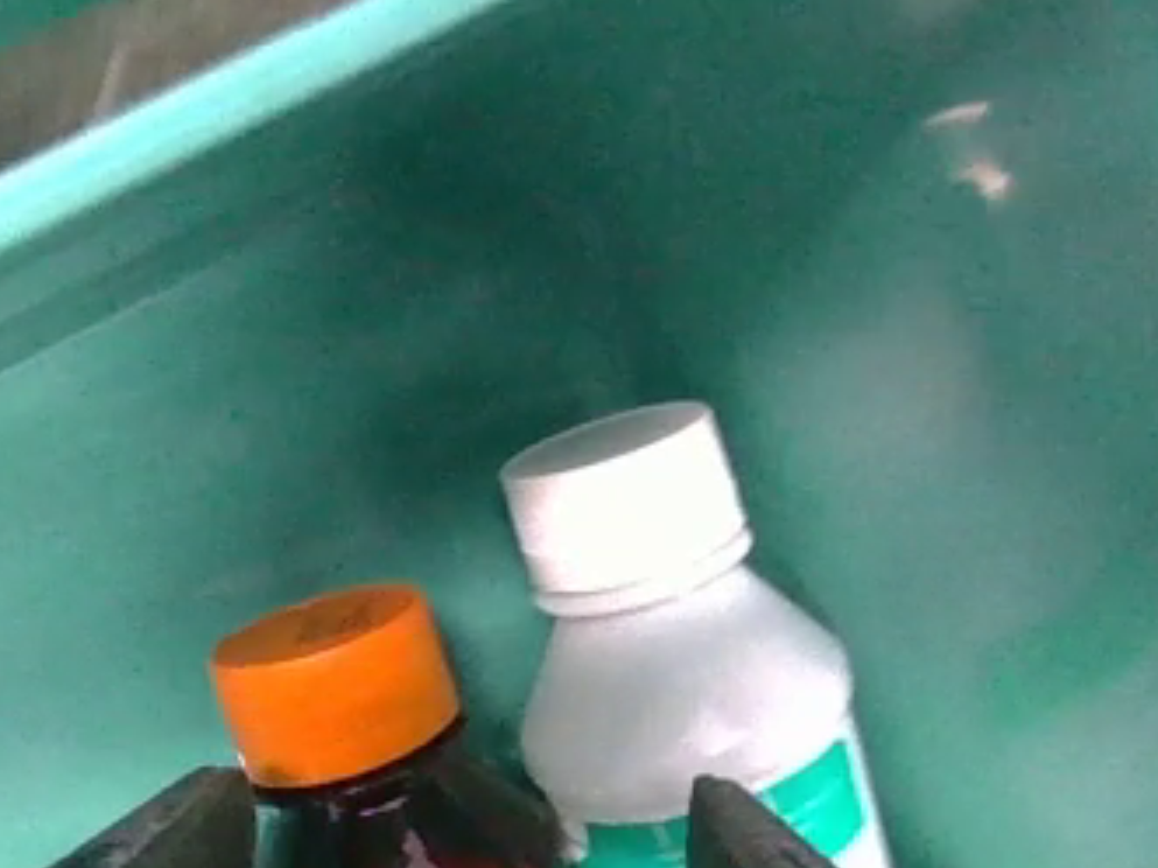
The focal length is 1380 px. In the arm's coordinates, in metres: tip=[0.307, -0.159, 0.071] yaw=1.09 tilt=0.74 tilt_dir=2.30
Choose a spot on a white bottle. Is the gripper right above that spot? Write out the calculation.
White bottle: pixel (683, 670)
Going straight down, the gripper lands at: (470, 754)
Offset right in the image ≈ 0.025 m
Offset up in the image ≈ 0.011 m
Image right, in the arm's axes = (cos(yaw), sin(yaw)) = (cos(1.09), sin(1.09)) = (0.462, 0.887)
Image up, in the arm's axes = (-sin(yaw), cos(yaw)) = (-0.887, 0.462)
Move = offset right * image right + offset up * image up = 0.025 * (0.462, 0.887) + 0.011 * (-0.887, 0.462) = (0.002, 0.027) m
Goal = tip + move = (0.307, -0.159) + (0.002, 0.027) = (0.309, -0.132) m
Length of the move = sqrt(0.002^2 + 0.027^2) = 0.027 m
Lined up (within 0.02 m)? 0.027 >= 0.02, so no
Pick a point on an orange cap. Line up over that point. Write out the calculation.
Orange cap: pixel (334, 687)
Going straight down, the gripper lands at: (470, 754)
Offset right in the image ≈ -0.018 m
Offset up in the image ≈ 0.011 m
Image right, in the arm's axes = (cos(yaw), sin(yaw)) = (cos(1.09), sin(1.09)) = (0.462, 0.887)
Image up, in the arm's axes = (-sin(yaw), cos(yaw)) = (-0.887, 0.462)
Move = offset right * image right + offset up * image up = -0.018 * (0.462, 0.887) + 0.011 * (-0.887, 0.462) = (-0.018, -0.011) m
Goal = tip + move = (0.307, -0.159) + (-0.018, -0.011) = (0.289, -0.170) m
Length of the move = sqrt((-0.018)^2 + (-0.011)^2) = 0.021 m
Lined up already (within 0.02 m)? 0.021 >= 0.02, so no
